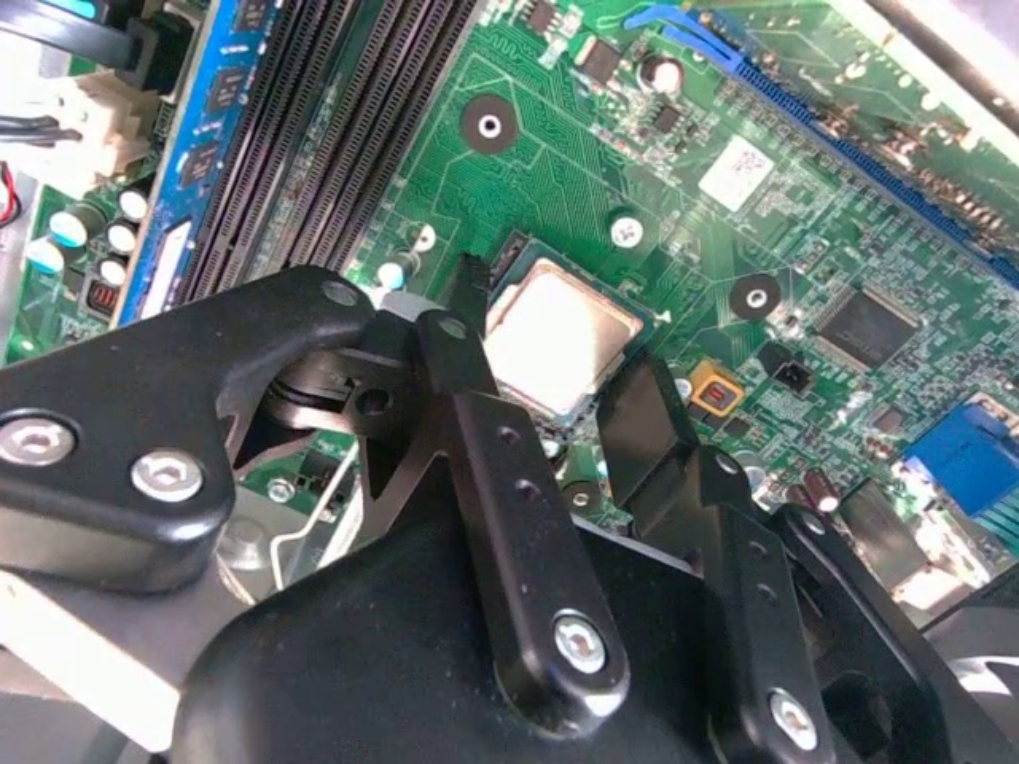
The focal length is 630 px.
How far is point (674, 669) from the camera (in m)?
0.076
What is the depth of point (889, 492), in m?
0.180
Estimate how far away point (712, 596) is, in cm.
8.8
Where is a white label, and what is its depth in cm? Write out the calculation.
Position in the image: (737, 174)
Edge pixels: (716, 159), (756, 189)
Span in the image = sqrt((756 - 716)^2 + (189 - 159)^2) = 50 px
True span: about 1.1 cm
Distance = focal length * true span / span in the image = 630 * 1.1 / 50 = 13.9 cm
